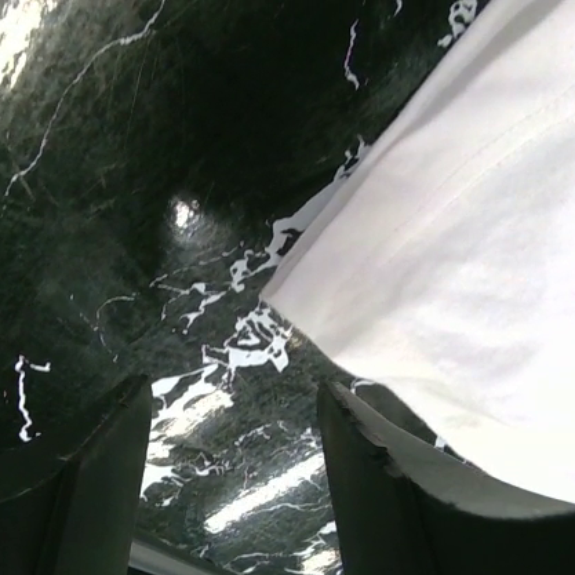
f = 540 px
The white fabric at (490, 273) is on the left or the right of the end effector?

Right.

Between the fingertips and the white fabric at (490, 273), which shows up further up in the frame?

The white fabric at (490, 273).

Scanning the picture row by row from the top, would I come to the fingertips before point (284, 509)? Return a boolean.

True.

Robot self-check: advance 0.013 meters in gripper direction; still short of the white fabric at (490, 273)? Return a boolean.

true

